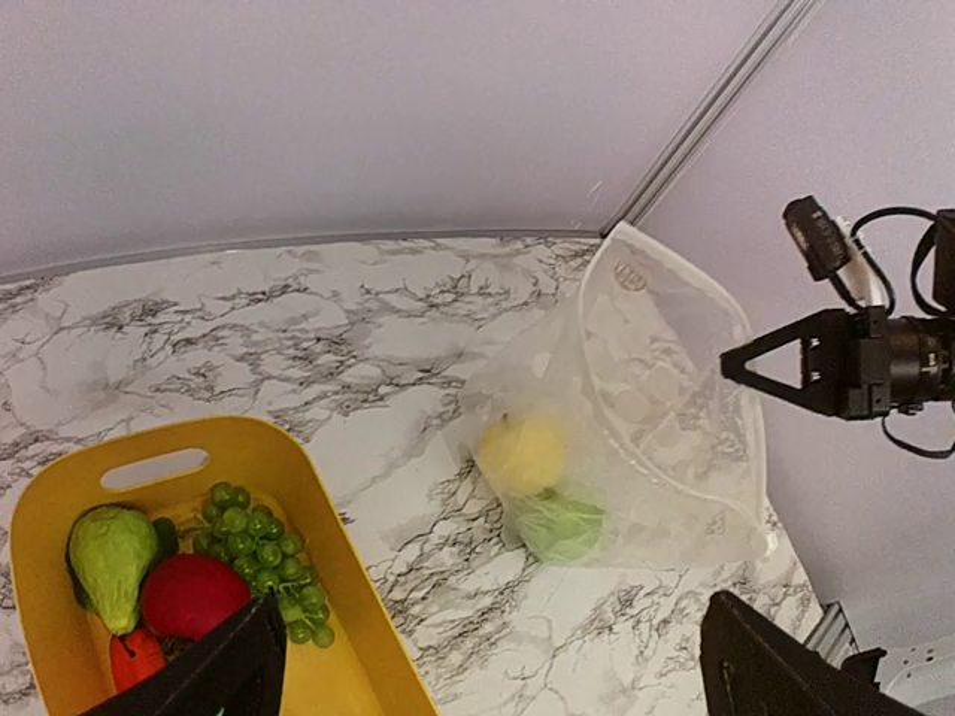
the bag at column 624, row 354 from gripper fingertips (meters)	0.260
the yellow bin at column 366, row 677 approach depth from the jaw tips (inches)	5.3
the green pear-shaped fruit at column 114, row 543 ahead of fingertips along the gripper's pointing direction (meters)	0.120
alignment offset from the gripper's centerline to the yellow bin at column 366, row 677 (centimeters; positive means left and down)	[9.2, 25.9]
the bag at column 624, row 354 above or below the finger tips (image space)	above
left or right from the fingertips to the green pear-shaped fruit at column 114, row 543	left
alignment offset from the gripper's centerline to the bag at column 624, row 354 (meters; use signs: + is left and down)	[-0.090, 0.041]
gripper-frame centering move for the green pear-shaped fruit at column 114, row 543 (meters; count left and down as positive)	[0.246, 0.124]
